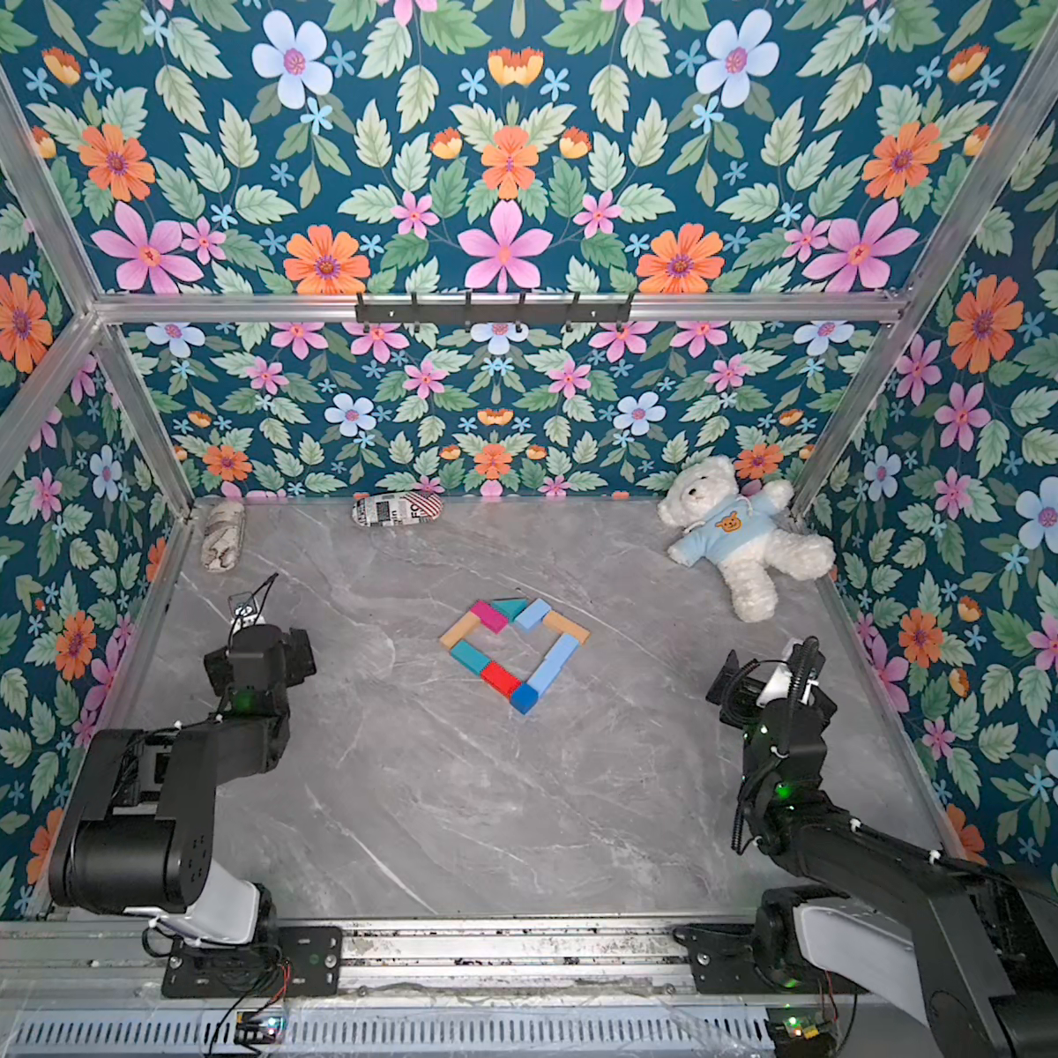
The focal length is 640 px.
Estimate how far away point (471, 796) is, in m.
0.880
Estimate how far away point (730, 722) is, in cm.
81.8
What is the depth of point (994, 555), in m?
0.818
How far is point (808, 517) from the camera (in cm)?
125.4
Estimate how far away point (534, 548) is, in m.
1.160
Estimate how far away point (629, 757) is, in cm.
91.3
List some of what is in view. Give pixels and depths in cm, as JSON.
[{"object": "magenta rectangular block", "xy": [490, 617], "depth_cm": 105.0}, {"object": "teal rectangular block", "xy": [465, 651], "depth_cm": 101.7}, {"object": "white teddy bear blue shirt", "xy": [728, 524], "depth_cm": 107.2}]
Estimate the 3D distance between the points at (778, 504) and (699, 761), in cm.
45.0
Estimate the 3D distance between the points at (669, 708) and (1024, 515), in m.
0.499
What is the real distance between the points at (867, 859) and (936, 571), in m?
0.567
